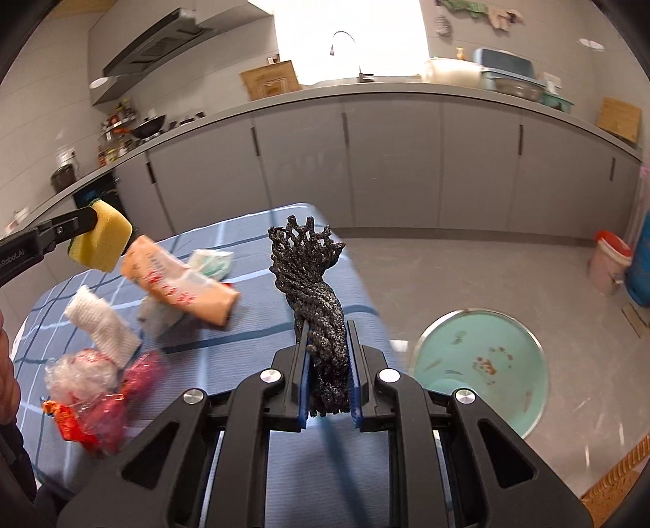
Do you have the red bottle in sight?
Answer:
No
What depth does the camera see pixel <213, 346> at?
Answer:
Approx. 0.237 meters
Find the distance between pixel <308, 188> and the camera.
Answer:
Approx. 1.178 meters
The orange wrapper near <179, 284> — depth?
Answer:
Approx. 0.254 meters
Tell me: pixel <140, 275> or the round teal basin near <479, 366>, which is nearer the camera?
Answer:
Pixel <140, 275>
